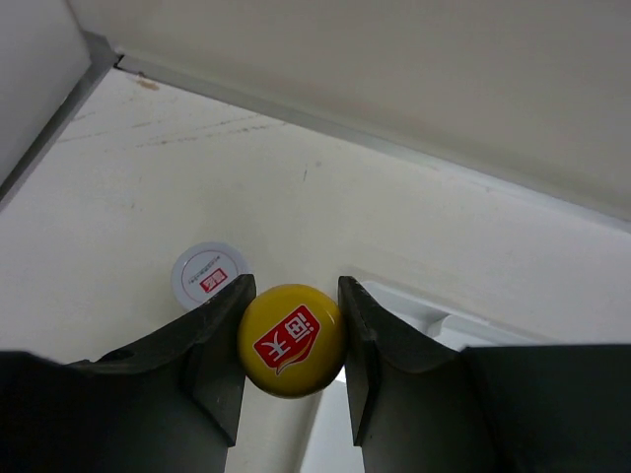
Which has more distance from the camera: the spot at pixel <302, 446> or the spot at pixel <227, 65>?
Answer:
I think the spot at pixel <227, 65>.
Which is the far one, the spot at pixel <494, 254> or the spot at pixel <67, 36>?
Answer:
I think the spot at pixel <67, 36>.
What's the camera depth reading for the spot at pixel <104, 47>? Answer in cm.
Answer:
Roughly 53.3 centimetres from the viewpoint.
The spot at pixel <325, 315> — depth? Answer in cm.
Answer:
It's about 11.2 centimetres away.
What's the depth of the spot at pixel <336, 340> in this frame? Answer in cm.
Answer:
Its depth is about 11.1 centimetres.
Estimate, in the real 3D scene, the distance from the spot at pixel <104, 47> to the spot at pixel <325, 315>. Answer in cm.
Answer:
59.0 centimetres
